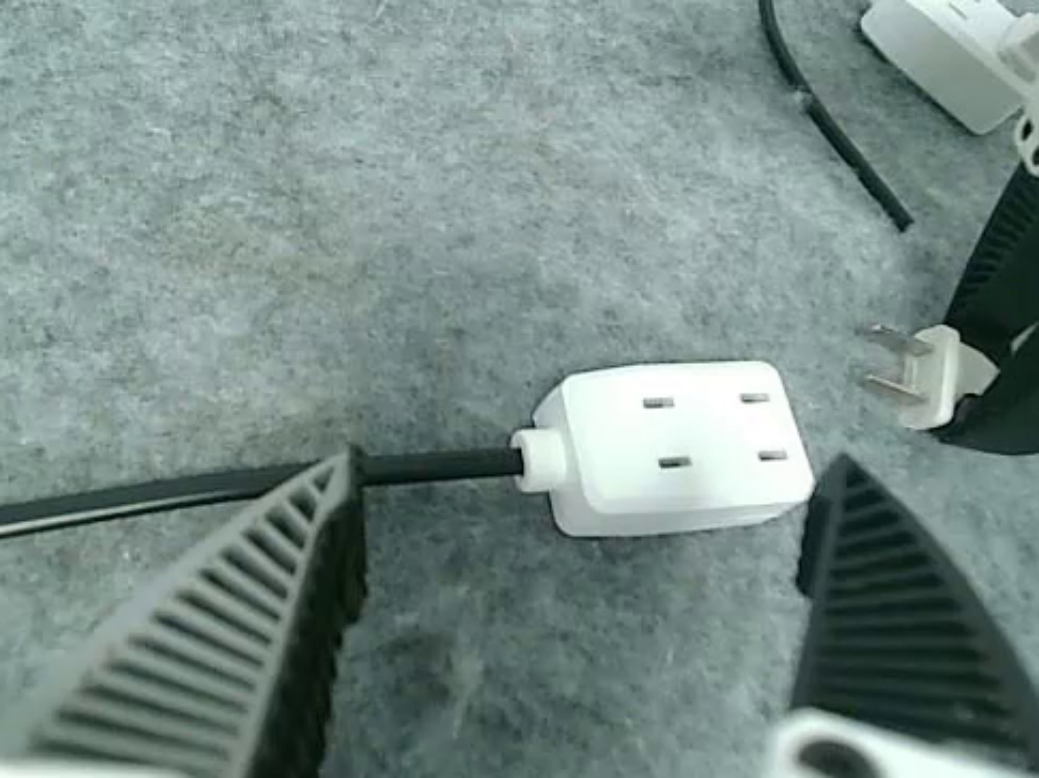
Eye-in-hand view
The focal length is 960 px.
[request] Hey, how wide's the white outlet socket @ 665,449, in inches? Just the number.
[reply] 1.3
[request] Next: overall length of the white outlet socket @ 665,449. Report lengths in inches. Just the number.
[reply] 2.2
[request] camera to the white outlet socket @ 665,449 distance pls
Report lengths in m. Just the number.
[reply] 0.178
